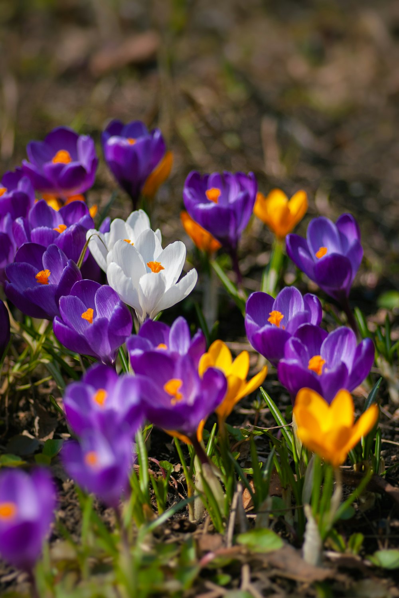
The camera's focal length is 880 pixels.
Could you tell me the width of the yellow crocus flower near 331,424 in m? -> 0.039 metres
Could you tell me the width of the purple crocus flower near 324,361 in m? -> 0.054 metres
Could you tell me the width of the white crocus flower near 149,274 in m? -> 0.055 metres
